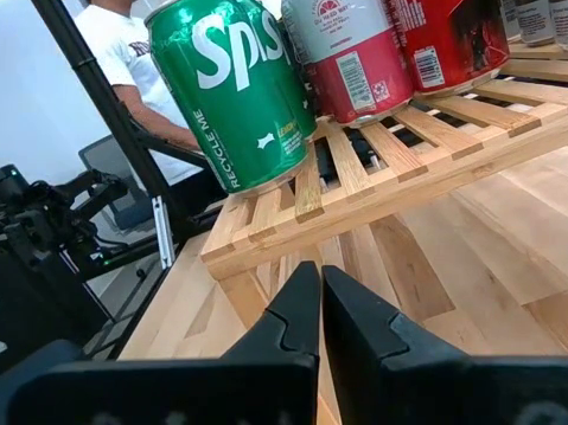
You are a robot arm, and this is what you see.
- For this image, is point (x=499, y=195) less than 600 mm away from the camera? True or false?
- true
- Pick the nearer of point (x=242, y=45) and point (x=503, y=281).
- Closer: point (x=242, y=45)
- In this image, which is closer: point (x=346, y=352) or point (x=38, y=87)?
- Point (x=346, y=352), by the look of it.
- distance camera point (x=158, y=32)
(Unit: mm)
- 219 mm from the camera.
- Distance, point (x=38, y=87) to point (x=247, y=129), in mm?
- Close to 3268 mm.
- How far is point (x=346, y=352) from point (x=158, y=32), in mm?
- Somewhere around 211 mm.
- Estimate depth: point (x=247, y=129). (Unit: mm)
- About 233 mm.
